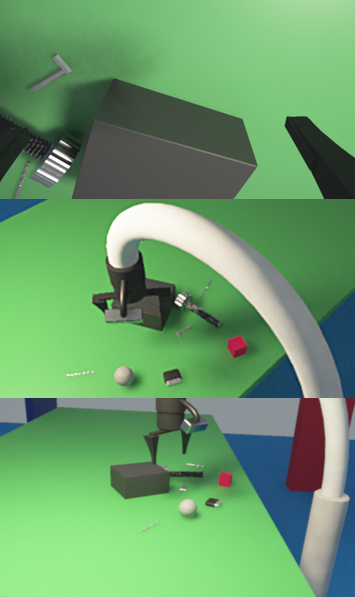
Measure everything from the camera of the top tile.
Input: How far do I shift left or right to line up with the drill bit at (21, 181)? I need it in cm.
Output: Roughly 16.7 cm to the left for the drill bit at (21, 181).
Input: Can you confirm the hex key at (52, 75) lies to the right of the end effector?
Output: No
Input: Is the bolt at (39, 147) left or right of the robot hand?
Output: Pretty sure it's left.
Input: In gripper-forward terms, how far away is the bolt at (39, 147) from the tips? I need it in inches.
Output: The bolt at (39, 147): 3.5 in.
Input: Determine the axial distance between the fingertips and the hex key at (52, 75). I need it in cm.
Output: Approximately 11.2 cm.
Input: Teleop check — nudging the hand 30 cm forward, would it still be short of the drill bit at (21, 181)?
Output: No
